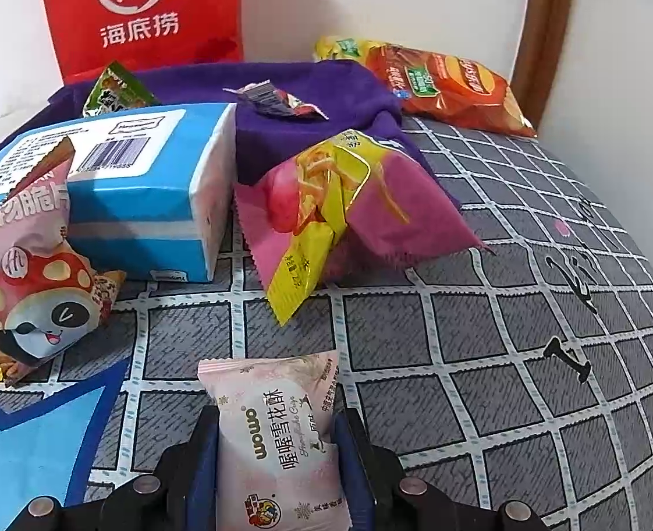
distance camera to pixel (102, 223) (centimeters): 13
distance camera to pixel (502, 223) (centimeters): 22
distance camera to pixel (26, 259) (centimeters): 9
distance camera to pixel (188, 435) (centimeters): 11
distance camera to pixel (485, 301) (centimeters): 17
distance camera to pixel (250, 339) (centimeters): 14
